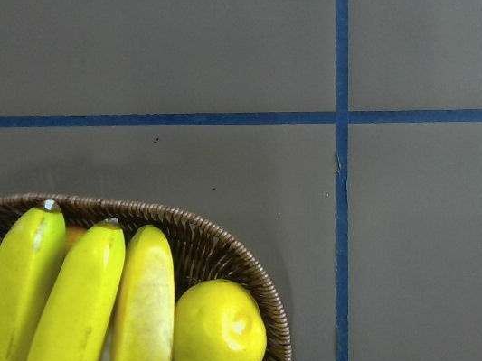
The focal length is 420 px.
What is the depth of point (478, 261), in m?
0.349
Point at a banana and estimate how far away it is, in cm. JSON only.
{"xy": [146, 300], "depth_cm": 29.0}
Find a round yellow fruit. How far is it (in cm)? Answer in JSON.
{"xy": [220, 336], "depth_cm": 28.9}
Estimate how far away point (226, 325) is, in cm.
29.3
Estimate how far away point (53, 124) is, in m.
0.368
